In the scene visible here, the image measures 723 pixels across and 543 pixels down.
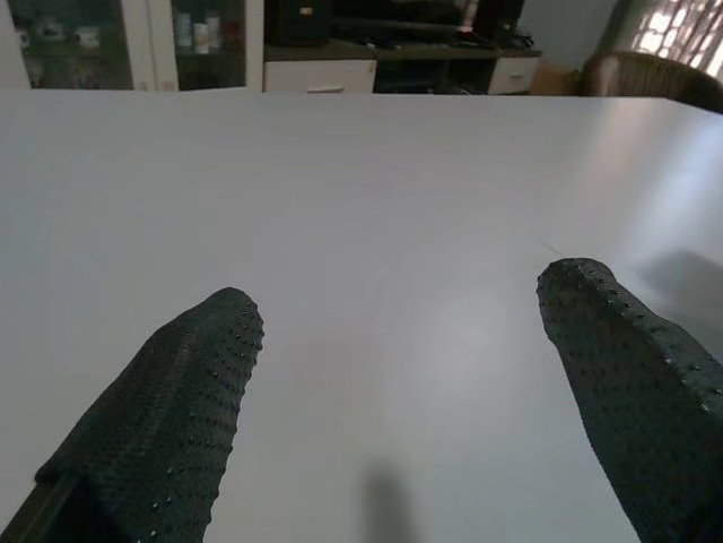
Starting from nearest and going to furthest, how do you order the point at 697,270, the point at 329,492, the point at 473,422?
the point at 329,492
the point at 473,422
the point at 697,270

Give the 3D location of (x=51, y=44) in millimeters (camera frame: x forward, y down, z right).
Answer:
(1010, -499, -694)

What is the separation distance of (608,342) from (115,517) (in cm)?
7.7

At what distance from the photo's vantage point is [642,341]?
0.07m

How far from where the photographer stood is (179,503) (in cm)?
6.4

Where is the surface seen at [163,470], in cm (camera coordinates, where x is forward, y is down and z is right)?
(6.1, 2.7, -2.7)

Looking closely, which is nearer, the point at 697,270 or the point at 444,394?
the point at 444,394

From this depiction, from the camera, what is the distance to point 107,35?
1039 mm

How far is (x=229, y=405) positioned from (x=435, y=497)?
10.6cm

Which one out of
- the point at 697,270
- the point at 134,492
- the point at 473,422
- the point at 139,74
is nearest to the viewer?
the point at 134,492

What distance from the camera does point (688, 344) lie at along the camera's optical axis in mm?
68

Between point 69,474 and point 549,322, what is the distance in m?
0.09

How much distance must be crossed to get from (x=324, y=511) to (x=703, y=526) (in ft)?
0.38

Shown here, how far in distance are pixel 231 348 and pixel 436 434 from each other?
4.80 inches

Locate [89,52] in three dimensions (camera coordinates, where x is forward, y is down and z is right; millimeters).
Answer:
(1051, -501, -635)

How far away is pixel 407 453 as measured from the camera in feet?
0.57

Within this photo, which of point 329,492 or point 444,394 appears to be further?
point 444,394

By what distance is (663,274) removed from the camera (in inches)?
13.01

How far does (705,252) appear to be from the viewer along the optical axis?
37.1cm

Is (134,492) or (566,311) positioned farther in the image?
(566,311)

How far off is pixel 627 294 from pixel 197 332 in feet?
0.25

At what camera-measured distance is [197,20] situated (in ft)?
3.83

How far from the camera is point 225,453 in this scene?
0.08m
